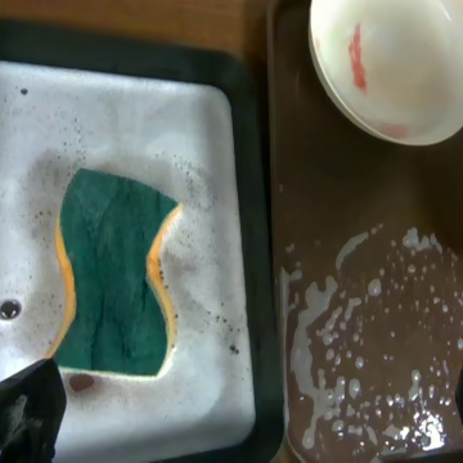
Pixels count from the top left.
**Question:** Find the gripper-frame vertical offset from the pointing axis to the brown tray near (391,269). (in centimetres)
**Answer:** 11.0 centimetres down.

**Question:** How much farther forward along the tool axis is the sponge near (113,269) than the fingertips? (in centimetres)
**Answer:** 13.7 centimetres.

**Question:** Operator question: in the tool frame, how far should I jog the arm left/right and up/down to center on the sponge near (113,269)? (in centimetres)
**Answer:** 8.7 centimetres left, 5.4 centimetres down.

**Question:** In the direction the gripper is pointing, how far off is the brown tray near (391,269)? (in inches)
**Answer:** 9.1 inches.

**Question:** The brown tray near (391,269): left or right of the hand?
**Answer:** Right.

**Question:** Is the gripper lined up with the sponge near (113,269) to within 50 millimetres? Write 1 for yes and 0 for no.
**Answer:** 0

